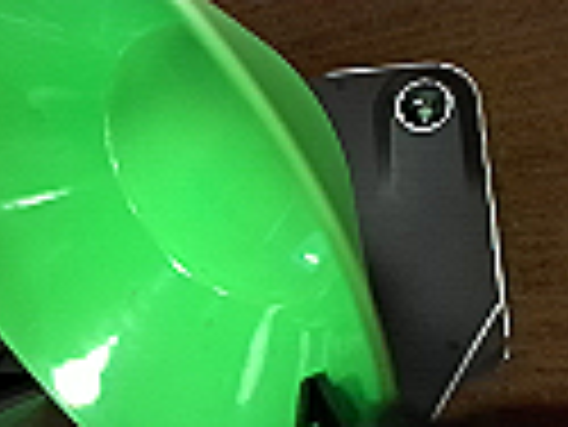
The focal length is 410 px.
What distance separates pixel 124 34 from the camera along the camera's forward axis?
15.2cm

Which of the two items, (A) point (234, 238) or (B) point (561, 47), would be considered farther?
(B) point (561, 47)

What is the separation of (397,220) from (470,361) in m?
0.147

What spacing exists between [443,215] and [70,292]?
0.342 metres

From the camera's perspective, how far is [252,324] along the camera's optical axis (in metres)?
0.181

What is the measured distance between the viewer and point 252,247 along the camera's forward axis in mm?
173

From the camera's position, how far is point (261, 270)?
0.575ft

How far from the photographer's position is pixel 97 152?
0.184 m

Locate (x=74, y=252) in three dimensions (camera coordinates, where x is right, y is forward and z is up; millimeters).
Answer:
(-96, 186, -18)

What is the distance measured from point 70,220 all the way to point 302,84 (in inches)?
4.91

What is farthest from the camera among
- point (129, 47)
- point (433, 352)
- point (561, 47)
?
point (561, 47)

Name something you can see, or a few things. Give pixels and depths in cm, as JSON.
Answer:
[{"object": "wide bright green bowl", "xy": [124, 206], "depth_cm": 19.1}]

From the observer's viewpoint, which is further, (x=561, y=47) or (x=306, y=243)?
(x=561, y=47)

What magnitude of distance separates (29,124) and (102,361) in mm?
111

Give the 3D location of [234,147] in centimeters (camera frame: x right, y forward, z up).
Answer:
(-2.0, 16.2, 2.6)

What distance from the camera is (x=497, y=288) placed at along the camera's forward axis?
0.389 meters

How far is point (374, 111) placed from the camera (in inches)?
17.62

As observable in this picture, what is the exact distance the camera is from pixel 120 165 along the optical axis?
18.6 cm
